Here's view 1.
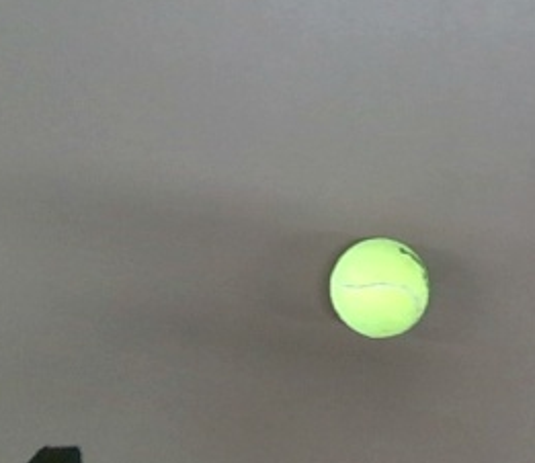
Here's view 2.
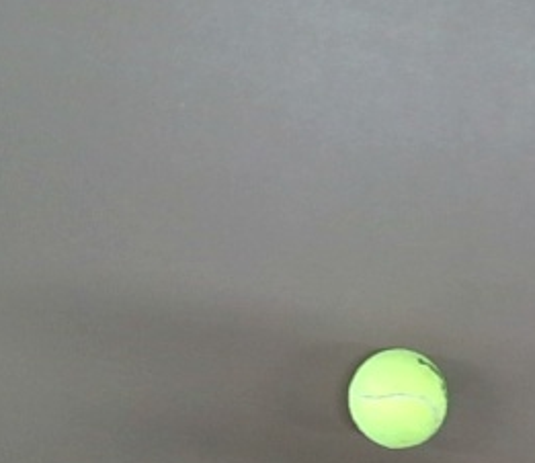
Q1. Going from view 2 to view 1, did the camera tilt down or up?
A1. down

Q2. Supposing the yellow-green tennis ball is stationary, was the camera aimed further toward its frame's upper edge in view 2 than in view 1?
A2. yes

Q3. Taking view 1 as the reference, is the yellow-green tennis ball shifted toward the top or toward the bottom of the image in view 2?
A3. toward the bottom

